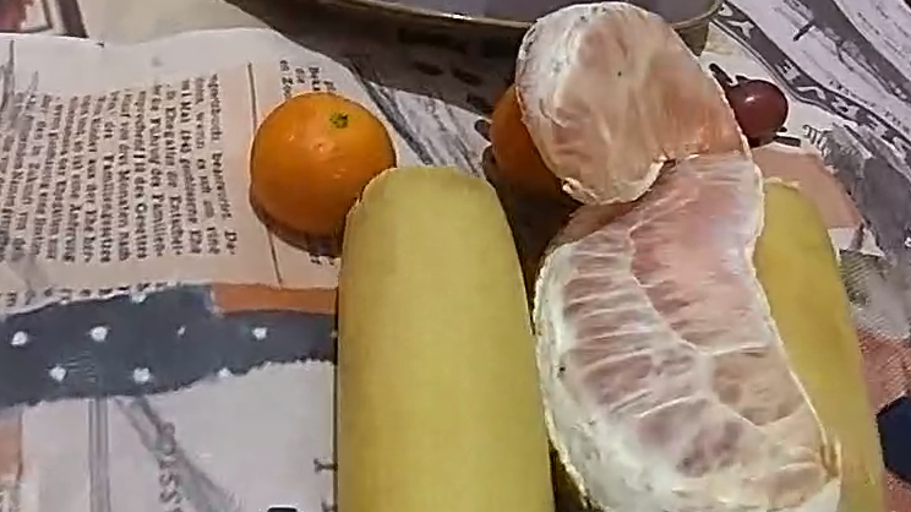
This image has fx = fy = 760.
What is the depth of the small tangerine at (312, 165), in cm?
17.0
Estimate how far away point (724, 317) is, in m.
0.136
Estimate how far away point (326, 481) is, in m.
0.134
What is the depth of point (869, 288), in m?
0.197
